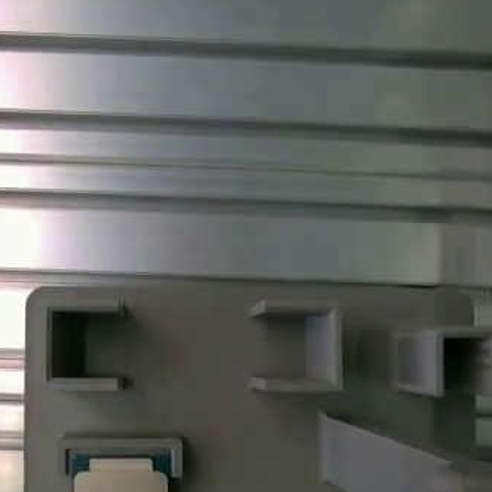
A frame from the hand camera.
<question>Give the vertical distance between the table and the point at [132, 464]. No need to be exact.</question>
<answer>It's 2 cm up.</answer>
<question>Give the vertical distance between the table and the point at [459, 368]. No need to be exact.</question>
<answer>Its height is 2 cm.</answer>
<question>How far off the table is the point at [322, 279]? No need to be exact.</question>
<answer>Its height is 0 cm.</answer>
